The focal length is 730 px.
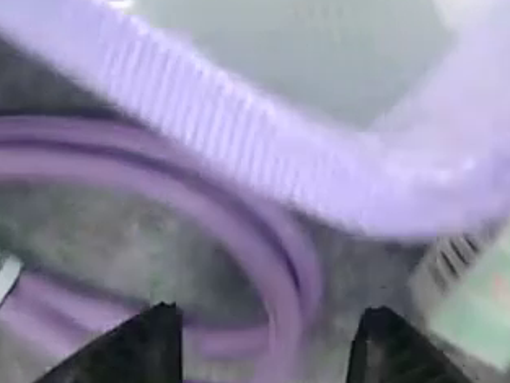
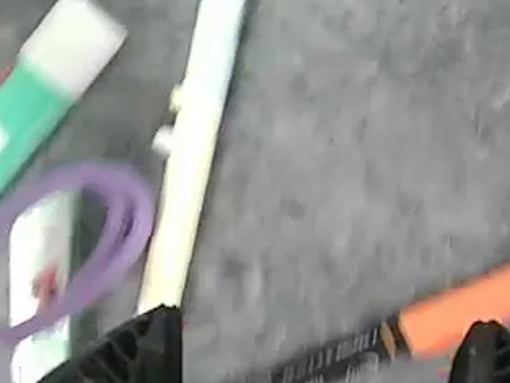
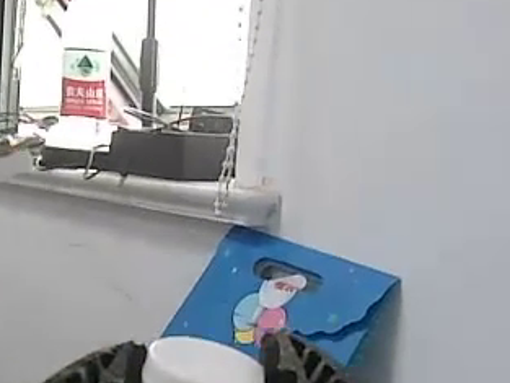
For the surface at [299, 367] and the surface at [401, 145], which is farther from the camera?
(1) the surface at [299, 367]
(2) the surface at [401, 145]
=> 2
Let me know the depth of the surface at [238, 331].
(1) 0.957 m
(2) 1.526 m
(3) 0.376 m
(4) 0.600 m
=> 4
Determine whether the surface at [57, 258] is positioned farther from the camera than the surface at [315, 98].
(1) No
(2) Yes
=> 2
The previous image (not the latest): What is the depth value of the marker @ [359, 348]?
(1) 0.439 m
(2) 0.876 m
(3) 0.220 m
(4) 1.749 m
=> 3
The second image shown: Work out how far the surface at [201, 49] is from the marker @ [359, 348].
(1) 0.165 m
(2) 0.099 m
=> 2
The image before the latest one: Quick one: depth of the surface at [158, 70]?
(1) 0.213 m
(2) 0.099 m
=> 1
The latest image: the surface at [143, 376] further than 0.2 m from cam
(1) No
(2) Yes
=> 1
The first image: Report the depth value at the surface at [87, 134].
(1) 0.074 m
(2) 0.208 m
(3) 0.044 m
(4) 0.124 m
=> 4
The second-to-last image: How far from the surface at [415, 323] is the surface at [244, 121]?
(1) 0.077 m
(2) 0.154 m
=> 1
